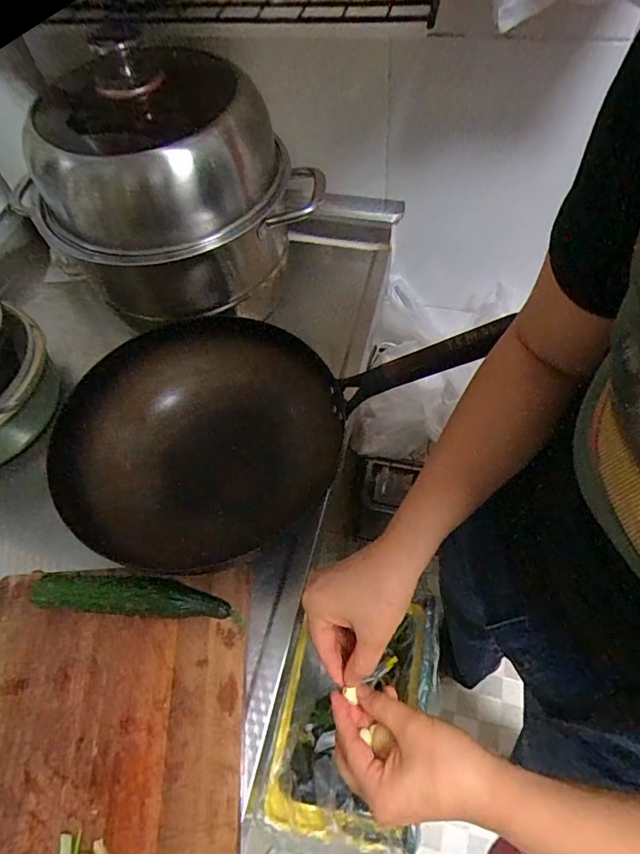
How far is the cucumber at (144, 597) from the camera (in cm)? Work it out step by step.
Edge pixels: (30, 585), (226, 602)
Actual size ≈ 19.3 cm
Size in pixels = √((226 − 30)² + (602 − 585)²) = 197 px
Focal length ≈ 480 px
Distance = focal length × actual size / size in pixels = 480 × 19.3 / 197 = 47.0 cm
